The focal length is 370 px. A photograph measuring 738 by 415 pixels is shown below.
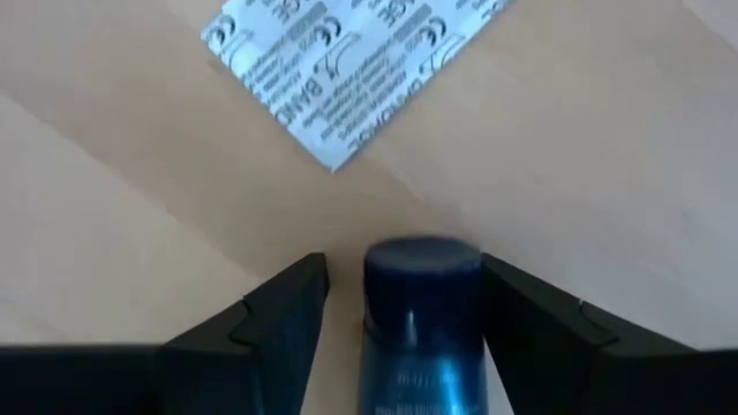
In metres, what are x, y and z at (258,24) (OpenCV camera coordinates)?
(-0.030, -0.051, 0.105)

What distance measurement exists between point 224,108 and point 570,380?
4.12 inches

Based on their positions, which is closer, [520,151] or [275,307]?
[275,307]

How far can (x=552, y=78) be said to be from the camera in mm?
110

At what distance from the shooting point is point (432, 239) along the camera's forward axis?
109mm

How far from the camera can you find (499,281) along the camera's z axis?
0.089 meters

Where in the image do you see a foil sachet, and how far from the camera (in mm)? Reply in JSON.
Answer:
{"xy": [340, 75], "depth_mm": 106}

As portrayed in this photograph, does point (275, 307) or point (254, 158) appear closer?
point (275, 307)

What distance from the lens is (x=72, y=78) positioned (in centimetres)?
10.5

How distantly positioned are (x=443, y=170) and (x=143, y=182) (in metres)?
0.086

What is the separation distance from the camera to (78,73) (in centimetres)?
10.5

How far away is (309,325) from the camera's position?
8.8cm

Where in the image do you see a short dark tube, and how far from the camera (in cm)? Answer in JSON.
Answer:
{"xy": [421, 317], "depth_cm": 8.7}

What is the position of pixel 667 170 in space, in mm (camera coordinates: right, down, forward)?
(91, -11, 112)

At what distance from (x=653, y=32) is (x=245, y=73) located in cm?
12.1

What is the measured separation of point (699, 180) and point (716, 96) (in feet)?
0.084

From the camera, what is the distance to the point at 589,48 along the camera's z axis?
0.110 meters

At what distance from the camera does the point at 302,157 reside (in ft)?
0.354
